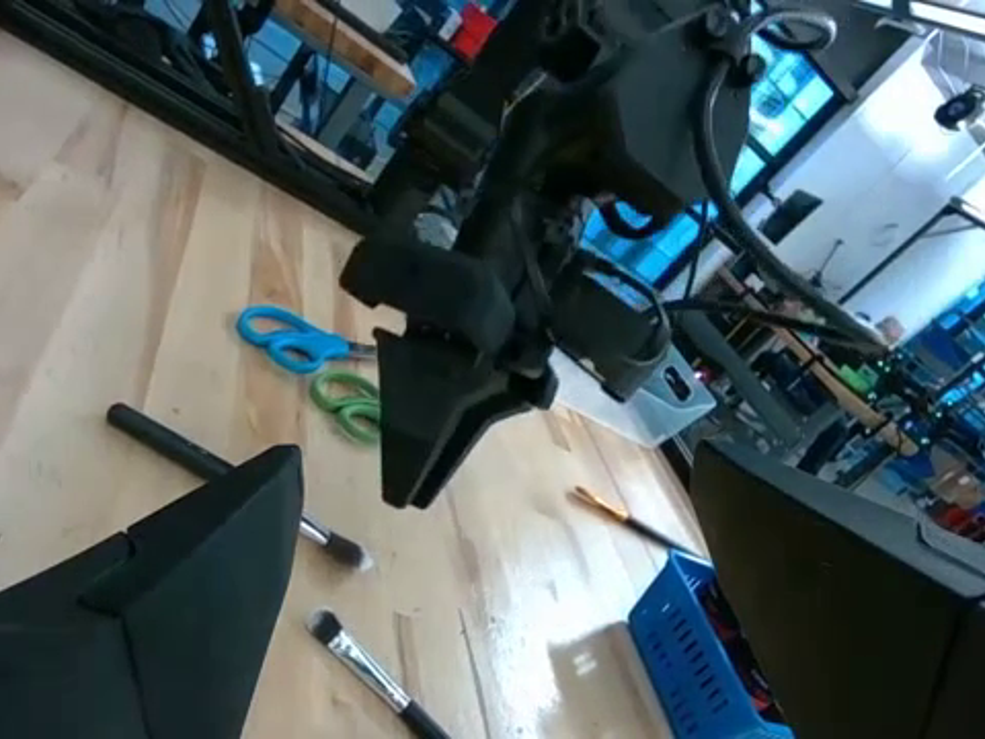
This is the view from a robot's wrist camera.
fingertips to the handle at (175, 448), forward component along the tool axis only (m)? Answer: 0.168 meters.
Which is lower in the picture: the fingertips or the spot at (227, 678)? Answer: The spot at (227, 678).
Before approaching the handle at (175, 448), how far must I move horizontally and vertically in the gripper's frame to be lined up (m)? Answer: 0.134 meters left / 0.083 meters down.
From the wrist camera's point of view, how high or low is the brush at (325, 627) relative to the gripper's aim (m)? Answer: 0.146 meters down.
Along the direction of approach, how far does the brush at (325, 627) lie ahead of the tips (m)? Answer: 0.128 meters.
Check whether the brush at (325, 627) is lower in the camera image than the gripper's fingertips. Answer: Yes.
